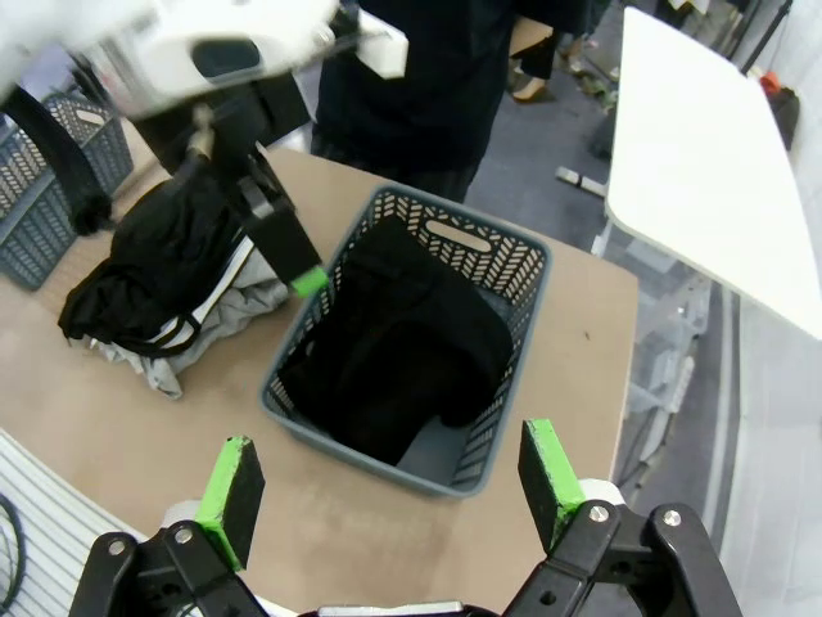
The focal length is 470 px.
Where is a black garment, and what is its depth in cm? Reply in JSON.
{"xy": [409, 347], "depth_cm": 43.2}
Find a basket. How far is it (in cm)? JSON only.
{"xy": [450, 462], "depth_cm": 51.6}
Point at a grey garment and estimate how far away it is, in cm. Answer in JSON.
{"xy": [254, 292], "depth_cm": 55.5}
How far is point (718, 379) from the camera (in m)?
1.645
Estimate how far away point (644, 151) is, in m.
0.852
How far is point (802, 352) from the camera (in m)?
1.266
